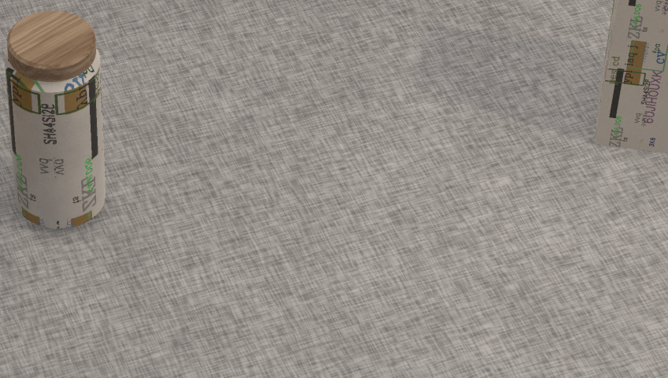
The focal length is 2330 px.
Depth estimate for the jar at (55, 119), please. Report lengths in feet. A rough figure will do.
5 feet.
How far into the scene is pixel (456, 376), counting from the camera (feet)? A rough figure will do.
5 feet.
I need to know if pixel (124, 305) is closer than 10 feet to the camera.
Yep.
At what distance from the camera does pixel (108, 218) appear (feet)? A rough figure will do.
5 feet.
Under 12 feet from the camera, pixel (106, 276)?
Yep.
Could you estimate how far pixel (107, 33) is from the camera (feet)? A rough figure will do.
6 feet.
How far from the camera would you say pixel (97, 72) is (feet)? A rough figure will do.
5 feet.
